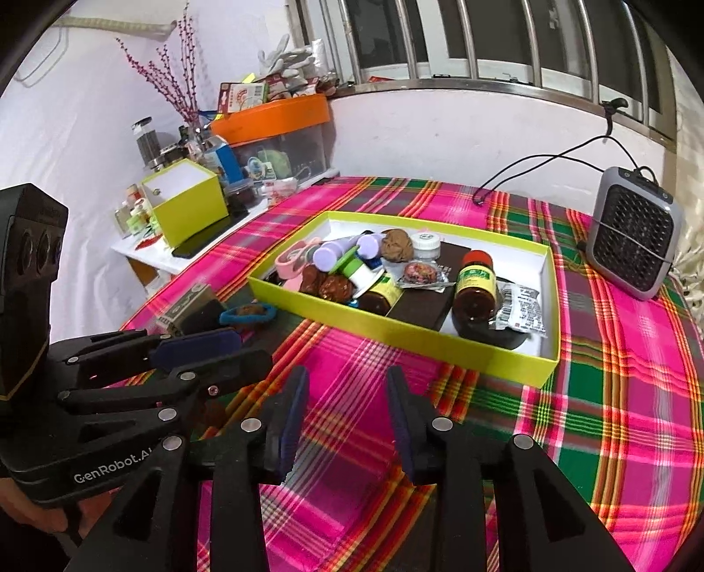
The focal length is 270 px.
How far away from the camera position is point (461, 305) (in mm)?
180

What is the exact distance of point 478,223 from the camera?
339 millimetres

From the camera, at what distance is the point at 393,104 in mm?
506

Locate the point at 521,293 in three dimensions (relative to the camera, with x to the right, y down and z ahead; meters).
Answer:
(0.128, -0.007, 0.174)

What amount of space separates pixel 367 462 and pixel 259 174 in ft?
2.12

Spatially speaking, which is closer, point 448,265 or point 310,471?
point 310,471

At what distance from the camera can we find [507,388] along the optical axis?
16.3 centimetres

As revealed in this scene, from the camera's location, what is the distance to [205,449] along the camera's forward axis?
0.07m

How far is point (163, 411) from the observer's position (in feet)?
0.24

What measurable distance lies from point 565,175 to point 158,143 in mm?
1240

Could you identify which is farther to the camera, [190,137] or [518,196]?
[190,137]

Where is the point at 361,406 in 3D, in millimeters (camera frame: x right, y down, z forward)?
(8, 72, 177)

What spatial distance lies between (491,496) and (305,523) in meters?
0.11

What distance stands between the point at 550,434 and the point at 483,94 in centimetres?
60.2

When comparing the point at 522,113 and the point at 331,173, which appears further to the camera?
the point at 331,173

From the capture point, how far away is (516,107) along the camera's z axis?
0.37 metres

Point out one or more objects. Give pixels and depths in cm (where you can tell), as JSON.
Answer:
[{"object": "red-capped brown jar", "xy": [475, 286], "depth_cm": 17.0}, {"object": "walnut", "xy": [249, 313], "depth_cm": 23.5}, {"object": "grey heater", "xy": [634, 238]}, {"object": "yellow-green tray", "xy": [396, 330], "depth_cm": 19.2}, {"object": "yellow-green box", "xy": [185, 203], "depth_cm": 42.0}]

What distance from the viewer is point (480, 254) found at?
19.9 cm
